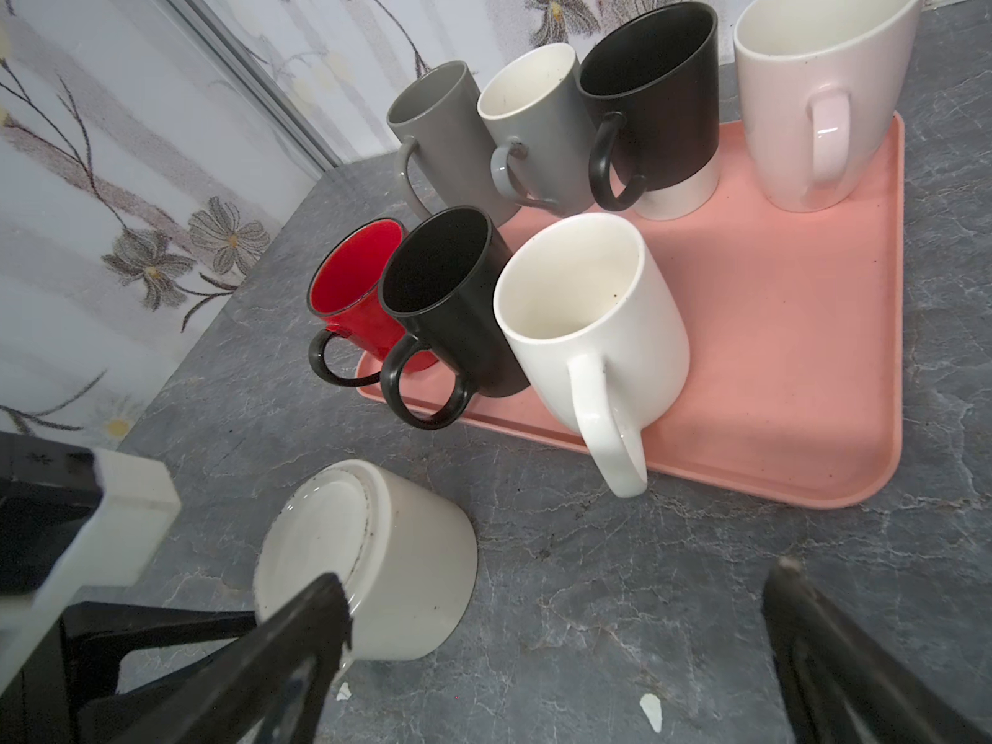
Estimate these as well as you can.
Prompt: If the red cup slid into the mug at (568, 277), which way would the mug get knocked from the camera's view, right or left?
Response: right

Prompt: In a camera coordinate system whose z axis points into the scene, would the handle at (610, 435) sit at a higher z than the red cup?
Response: no

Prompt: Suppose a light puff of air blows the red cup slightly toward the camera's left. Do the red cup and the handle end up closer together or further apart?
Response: further apart

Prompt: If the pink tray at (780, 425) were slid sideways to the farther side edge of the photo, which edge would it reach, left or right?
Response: left

